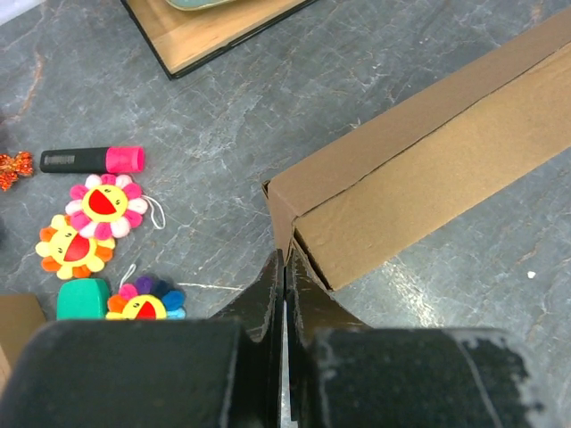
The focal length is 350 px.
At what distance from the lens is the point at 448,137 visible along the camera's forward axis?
0.523 ft

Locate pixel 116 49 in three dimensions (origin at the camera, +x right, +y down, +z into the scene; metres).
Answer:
(-0.196, -0.187, 0.390)

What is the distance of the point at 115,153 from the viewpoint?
1.143 feet

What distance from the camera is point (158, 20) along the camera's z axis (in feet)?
1.24

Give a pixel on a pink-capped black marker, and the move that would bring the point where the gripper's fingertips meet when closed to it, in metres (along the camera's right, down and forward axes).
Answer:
(91, 159), offset (-0.199, -0.075, 0.200)

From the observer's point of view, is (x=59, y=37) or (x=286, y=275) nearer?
(x=286, y=275)

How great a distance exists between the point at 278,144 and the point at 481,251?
0.23 meters

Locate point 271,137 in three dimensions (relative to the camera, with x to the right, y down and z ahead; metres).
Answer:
(-0.020, -0.081, 0.365)

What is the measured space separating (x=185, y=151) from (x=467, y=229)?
296 mm

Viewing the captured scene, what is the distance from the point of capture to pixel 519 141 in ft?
0.53

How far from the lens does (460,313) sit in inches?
12.91

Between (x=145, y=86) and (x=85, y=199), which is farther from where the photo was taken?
(x=145, y=86)

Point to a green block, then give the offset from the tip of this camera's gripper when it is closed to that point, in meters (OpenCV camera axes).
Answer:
(81, 300), offset (-0.191, 0.060, 0.170)

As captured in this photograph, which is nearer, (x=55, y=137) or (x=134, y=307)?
(x=134, y=307)

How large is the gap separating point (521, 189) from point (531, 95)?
22.4 cm

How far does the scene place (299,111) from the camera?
0.37 meters

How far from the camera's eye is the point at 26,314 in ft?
1.03

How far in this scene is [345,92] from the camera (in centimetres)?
37.3

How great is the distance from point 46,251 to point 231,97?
23.6 centimetres
